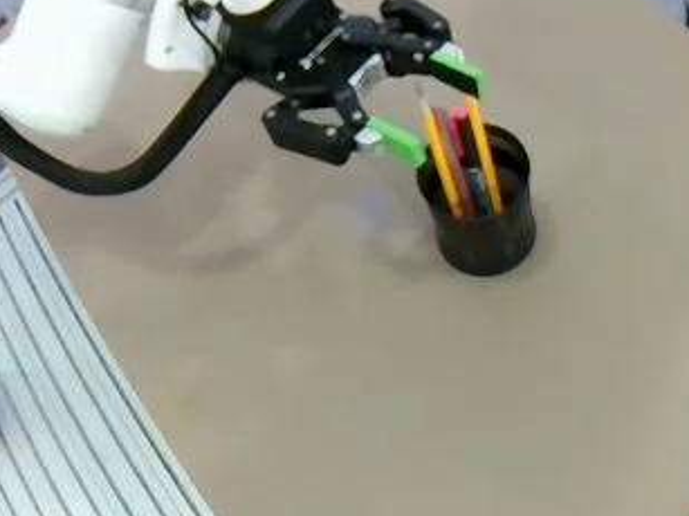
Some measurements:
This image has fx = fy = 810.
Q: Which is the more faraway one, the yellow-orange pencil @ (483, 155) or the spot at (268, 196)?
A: The spot at (268, 196)
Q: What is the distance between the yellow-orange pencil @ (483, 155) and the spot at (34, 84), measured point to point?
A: 334 mm
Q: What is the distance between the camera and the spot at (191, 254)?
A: 734 mm
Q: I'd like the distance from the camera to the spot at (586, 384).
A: 589 mm
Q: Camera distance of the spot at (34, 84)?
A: 560 mm
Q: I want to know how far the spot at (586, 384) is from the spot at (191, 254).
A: 366 mm
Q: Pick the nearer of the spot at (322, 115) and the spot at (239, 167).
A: The spot at (322, 115)
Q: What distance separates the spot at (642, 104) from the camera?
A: 685 mm
